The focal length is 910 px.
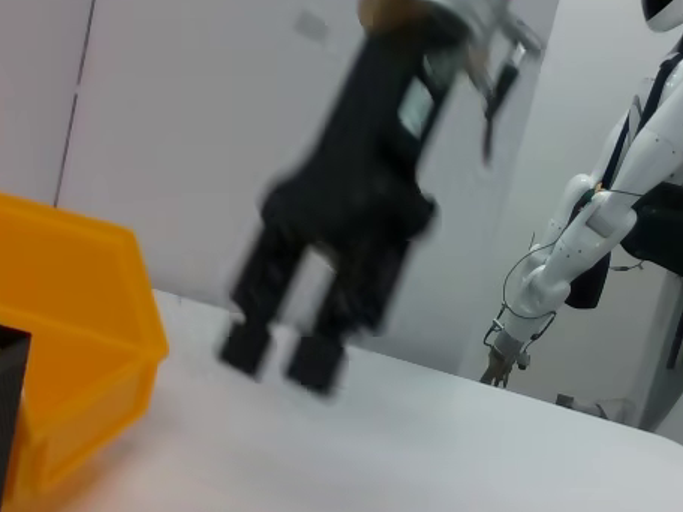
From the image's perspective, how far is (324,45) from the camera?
30.79 inches

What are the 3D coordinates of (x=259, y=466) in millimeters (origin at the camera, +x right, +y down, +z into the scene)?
(-47, 122, 535)

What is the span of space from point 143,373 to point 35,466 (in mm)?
104

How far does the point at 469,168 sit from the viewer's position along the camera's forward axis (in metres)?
0.781

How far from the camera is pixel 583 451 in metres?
0.674

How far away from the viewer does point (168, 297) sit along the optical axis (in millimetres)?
811

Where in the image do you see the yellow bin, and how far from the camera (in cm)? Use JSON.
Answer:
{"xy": [30, 292], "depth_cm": 50.9}

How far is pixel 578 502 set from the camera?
587mm

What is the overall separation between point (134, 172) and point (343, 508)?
421mm

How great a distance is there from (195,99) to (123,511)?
0.435 meters

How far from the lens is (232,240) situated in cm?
81.9

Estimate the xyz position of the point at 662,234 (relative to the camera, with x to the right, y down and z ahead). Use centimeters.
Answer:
(66.4, -4.5, 188.0)

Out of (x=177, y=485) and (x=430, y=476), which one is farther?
(x=430, y=476)

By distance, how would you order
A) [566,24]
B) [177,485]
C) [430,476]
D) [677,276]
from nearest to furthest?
[177,485], [430,476], [677,276], [566,24]

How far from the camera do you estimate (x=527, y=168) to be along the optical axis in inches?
97.96

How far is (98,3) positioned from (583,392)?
2057 millimetres

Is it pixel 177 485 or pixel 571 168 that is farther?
pixel 571 168

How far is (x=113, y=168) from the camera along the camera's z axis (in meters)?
0.823
